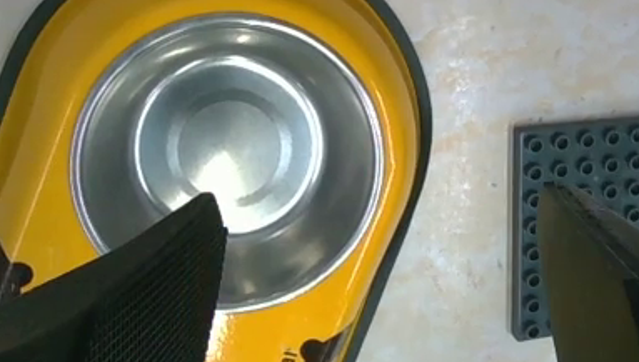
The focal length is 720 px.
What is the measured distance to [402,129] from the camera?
13.77 inches

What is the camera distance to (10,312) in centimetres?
9.1

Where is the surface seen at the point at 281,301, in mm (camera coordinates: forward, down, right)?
(355, 57, -17)

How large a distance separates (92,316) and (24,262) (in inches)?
10.41

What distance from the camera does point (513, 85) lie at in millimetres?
391

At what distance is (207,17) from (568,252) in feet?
0.729

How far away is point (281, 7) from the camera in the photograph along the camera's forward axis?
1.045 ft

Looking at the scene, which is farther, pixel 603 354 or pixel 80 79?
pixel 80 79

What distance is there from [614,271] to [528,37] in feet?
1.007

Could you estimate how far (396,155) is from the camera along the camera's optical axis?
34.7 centimetres

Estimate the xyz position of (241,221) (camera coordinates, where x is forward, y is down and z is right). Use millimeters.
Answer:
(376, 20, -39)

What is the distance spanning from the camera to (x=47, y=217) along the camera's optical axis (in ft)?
1.069

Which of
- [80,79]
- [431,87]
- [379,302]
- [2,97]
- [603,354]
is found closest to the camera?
[603,354]

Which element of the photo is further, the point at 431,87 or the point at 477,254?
the point at 477,254

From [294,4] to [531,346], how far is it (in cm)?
25.8

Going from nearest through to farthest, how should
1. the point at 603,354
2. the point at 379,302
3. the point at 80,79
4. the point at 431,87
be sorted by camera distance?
1. the point at 603,354
2. the point at 80,79
3. the point at 431,87
4. the point at 379,302

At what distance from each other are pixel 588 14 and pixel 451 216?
13.8 cm

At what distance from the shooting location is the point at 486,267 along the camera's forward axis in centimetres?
42.0

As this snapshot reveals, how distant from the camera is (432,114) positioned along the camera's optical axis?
387mm

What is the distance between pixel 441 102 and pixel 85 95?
0.593 ft

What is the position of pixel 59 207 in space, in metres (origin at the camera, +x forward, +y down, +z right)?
(0.325, 0.011, -0.111)

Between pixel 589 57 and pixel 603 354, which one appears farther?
pixel 589 57

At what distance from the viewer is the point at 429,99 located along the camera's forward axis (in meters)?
0.383
